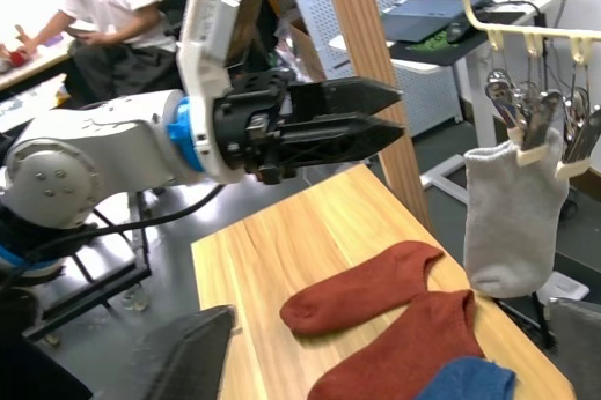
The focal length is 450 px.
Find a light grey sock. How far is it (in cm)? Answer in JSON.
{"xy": [514, 201], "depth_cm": 35.2}
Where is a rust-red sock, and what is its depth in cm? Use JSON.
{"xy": [337, 304], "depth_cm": 49.1}
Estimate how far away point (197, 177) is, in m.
0.304
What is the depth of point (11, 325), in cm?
31.5
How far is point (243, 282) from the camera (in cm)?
59.5
